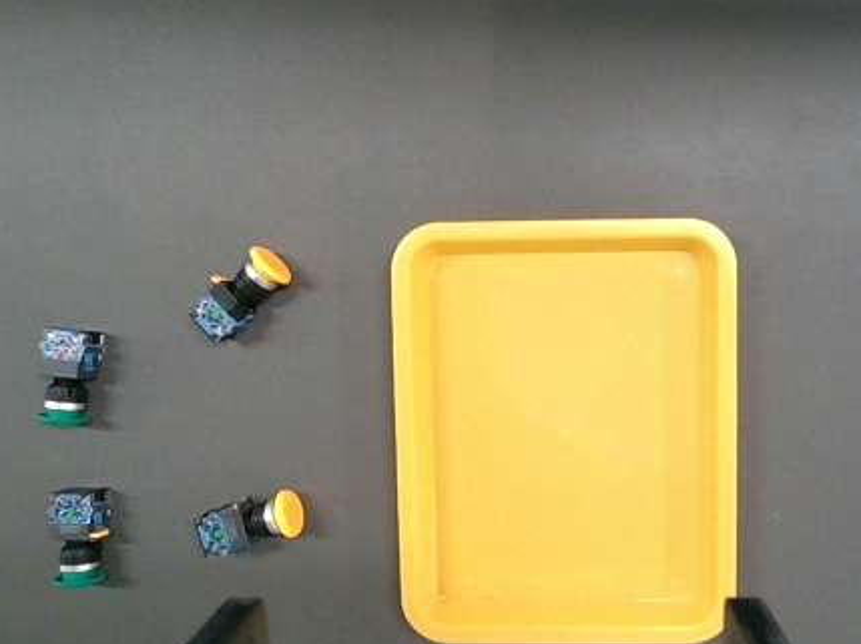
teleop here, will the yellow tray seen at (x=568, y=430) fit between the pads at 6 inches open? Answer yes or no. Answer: No.
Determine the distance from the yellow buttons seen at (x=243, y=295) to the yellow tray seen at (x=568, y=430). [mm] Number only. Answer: 278
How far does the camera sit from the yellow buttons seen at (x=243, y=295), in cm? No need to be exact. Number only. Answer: 61
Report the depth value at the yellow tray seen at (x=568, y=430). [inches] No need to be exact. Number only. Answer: 25
